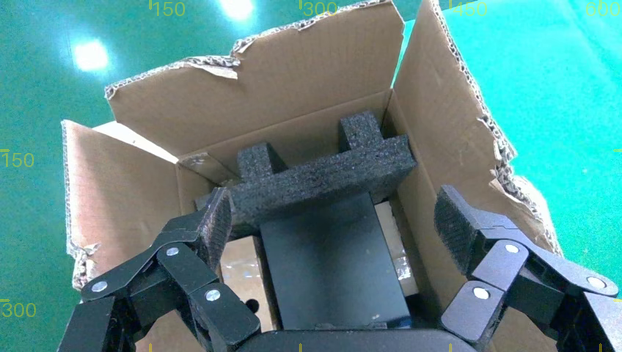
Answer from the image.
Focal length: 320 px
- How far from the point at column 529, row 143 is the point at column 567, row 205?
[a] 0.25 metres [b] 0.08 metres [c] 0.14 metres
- b
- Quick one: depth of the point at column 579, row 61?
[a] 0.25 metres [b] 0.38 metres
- b
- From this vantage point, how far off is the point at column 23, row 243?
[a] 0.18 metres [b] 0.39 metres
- b
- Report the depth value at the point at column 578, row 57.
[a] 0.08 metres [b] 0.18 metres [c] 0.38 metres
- c
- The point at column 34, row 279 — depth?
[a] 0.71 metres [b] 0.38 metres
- b
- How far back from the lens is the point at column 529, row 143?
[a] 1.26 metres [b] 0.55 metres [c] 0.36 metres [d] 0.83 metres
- c
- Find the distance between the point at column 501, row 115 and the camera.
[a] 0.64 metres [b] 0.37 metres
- b
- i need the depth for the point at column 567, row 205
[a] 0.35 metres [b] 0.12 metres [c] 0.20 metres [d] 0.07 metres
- a
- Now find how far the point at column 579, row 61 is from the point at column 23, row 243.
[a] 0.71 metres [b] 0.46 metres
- a
